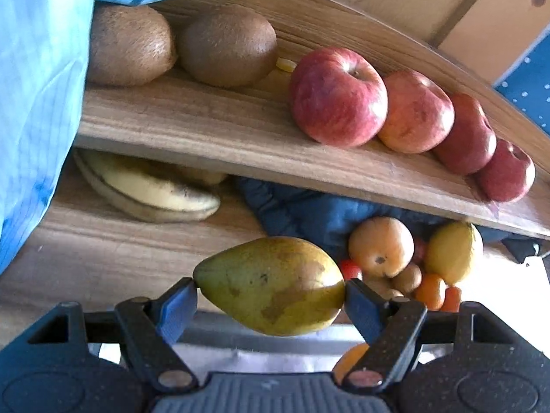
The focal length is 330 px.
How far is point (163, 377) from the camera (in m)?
0.060
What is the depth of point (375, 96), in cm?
17.6
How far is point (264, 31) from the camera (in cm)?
18.2
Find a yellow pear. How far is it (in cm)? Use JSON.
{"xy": [280, 286], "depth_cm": 13.0}
